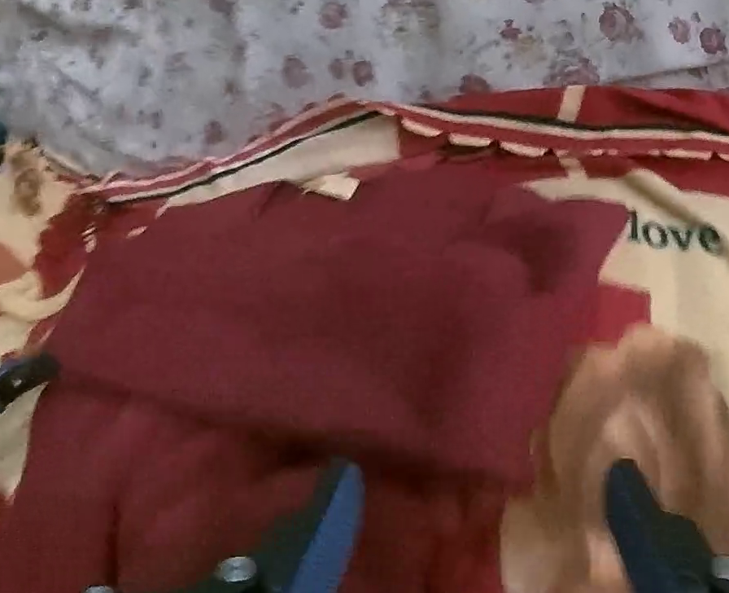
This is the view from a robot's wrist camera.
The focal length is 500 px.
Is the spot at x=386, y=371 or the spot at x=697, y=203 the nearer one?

spot at x=386, y=371

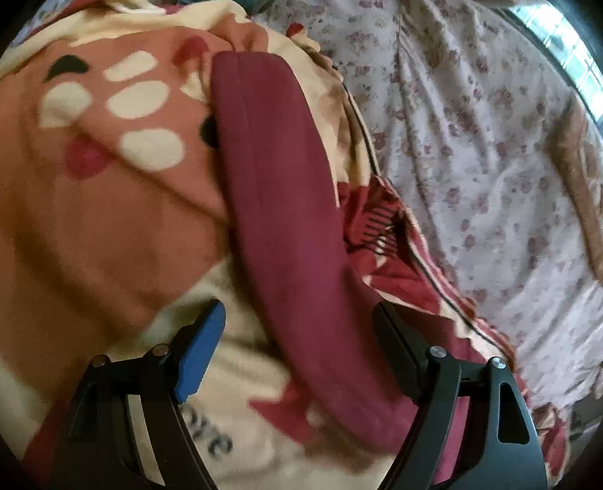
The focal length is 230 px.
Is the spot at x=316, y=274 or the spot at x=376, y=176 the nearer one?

spot at x=316, y=274

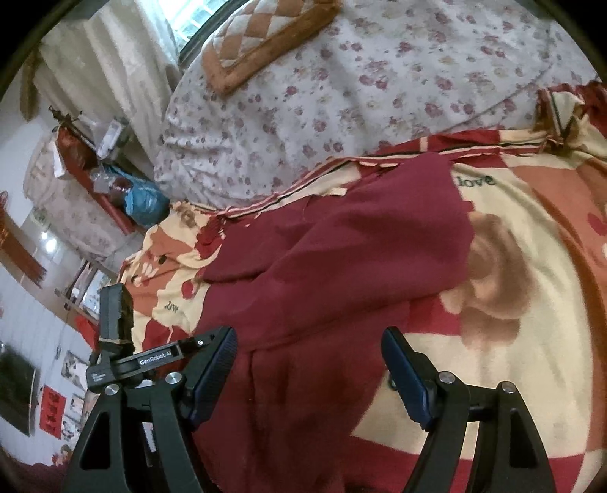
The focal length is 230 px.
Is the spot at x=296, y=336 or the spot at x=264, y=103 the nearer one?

spot at x=296, y=336

